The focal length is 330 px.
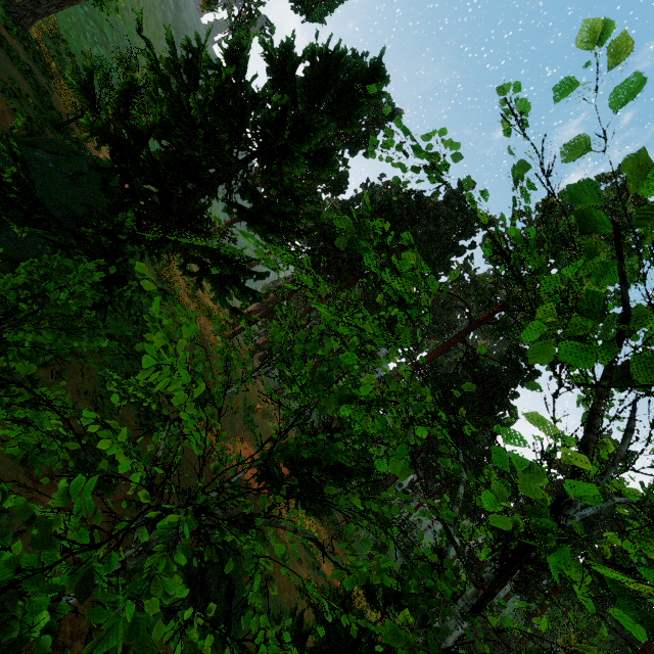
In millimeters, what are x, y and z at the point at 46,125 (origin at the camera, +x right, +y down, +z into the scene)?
(-12043, -8665, 14039)

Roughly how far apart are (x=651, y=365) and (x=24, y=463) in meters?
11.8

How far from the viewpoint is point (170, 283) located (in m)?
21.4

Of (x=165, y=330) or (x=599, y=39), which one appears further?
(x=165, y=330)

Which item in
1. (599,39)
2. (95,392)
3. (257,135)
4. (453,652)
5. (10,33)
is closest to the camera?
(599,39)

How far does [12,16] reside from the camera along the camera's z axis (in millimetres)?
17719

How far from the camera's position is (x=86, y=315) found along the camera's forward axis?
19.8ft

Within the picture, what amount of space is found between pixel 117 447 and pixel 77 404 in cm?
900

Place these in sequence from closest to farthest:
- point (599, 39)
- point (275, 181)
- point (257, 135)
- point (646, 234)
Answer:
point (646, 234)
point (599, 39)
point (257, 135)
point (275, 181)

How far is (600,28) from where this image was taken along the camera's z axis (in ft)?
9.18

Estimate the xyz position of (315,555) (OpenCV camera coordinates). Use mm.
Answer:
(-840, 16326, 23375)

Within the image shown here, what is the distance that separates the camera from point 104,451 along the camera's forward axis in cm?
1050

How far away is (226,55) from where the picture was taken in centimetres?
780

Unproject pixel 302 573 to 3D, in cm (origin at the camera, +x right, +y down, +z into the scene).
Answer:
(-143, 1470, 1948)

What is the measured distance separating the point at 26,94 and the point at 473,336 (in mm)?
81495

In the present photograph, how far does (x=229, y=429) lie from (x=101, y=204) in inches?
668

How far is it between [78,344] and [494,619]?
29.0 ft

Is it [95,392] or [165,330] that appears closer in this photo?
[165,330]

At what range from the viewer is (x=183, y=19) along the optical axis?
7975cm

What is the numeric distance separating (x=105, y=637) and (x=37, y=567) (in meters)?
1.57

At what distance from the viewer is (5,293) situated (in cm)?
498

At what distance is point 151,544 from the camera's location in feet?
14.1
